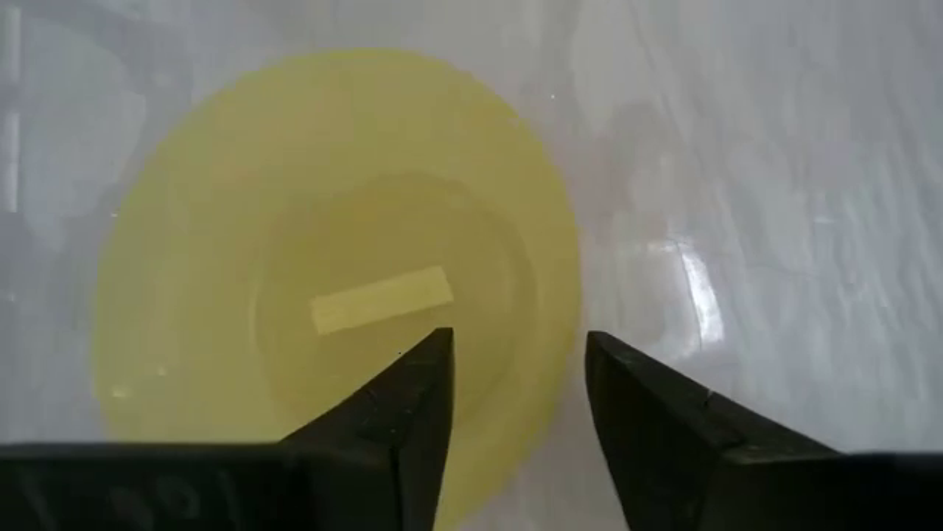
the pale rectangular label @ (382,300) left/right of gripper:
left
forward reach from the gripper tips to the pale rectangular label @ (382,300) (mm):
46
